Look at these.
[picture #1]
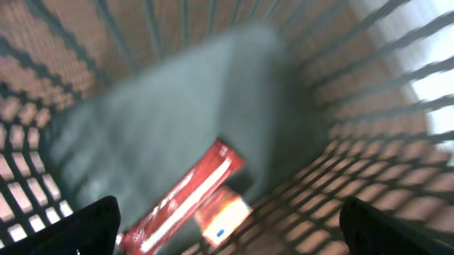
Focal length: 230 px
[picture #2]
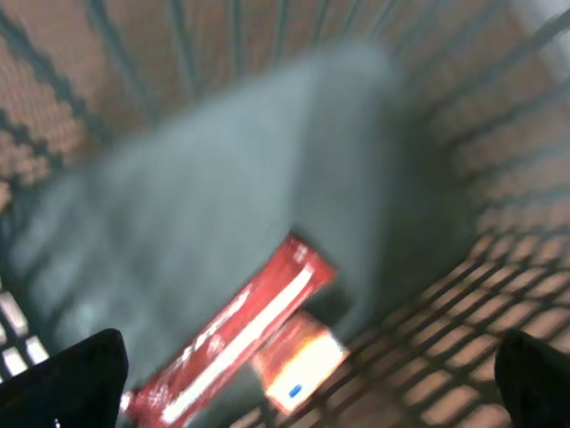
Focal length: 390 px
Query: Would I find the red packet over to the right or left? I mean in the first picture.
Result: left
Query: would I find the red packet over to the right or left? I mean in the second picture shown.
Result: left
